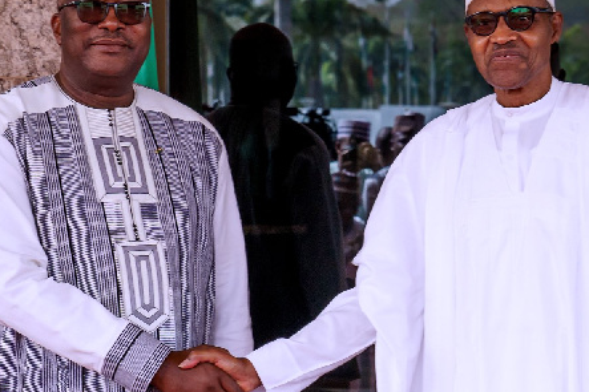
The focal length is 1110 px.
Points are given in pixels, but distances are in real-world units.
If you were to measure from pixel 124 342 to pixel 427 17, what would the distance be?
83.2 inches

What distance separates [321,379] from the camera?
14.7 feet

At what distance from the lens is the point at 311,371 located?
333cm

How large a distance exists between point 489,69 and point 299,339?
985 millimetres

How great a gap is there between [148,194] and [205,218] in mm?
199

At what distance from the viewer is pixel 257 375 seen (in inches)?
130

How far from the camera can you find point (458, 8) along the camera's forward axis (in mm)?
4473

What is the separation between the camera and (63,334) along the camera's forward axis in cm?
300

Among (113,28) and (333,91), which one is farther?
(333,91)

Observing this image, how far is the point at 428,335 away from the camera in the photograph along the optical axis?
306cm

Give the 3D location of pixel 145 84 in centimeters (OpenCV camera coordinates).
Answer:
(-51, -38, 385)

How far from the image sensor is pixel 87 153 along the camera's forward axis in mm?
3222

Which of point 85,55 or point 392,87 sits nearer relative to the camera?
point 85,55

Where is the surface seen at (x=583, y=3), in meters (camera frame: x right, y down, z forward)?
(1.12, -0.75, 4.30)

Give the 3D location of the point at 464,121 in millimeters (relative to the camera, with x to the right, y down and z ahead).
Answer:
(493, -216, 3221)

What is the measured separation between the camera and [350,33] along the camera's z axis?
457cm

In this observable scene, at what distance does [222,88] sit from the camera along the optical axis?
460cm

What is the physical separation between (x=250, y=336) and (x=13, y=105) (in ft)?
3.34

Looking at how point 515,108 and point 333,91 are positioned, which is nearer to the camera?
point 515,108

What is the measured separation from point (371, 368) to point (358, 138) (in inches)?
37.3

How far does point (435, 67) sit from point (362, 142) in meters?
0.43
